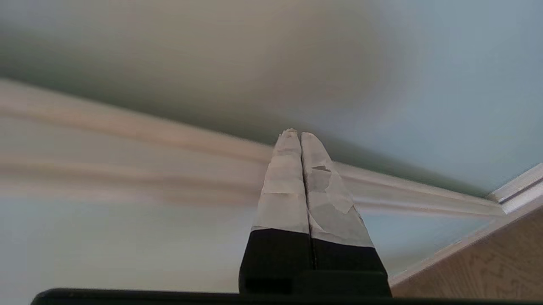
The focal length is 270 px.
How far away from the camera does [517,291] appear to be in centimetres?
55.6

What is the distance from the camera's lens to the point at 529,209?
541 mm

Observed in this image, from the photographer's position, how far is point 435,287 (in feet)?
2.160

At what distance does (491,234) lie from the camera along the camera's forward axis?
602mm

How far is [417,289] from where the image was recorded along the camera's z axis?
26.99 inches

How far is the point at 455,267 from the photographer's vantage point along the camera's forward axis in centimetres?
63.7

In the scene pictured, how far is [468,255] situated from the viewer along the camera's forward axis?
0.625 meters

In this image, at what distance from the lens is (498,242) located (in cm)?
59.3
